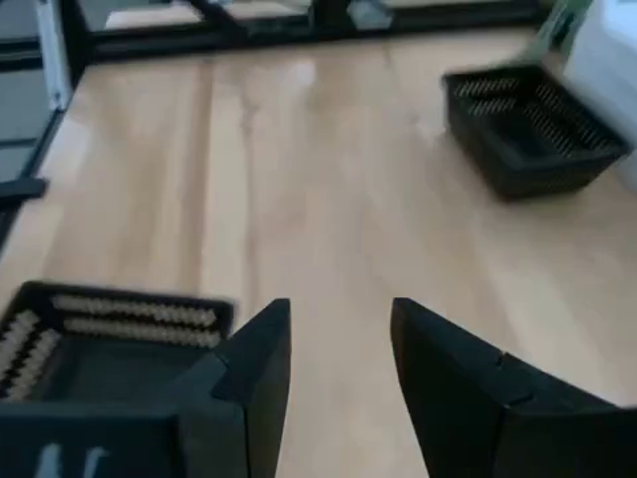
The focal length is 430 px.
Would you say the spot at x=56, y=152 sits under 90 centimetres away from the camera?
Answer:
yes
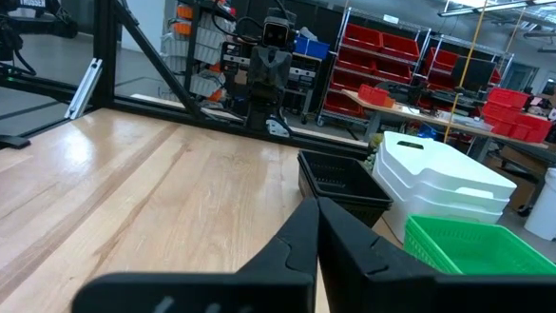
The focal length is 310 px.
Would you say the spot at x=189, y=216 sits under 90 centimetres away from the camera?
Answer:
yes
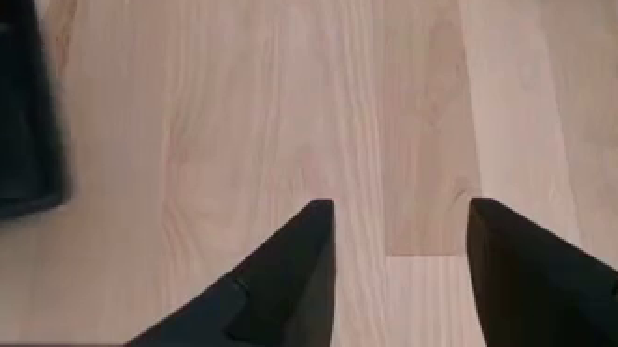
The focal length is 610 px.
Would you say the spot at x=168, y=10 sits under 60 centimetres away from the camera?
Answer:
yes
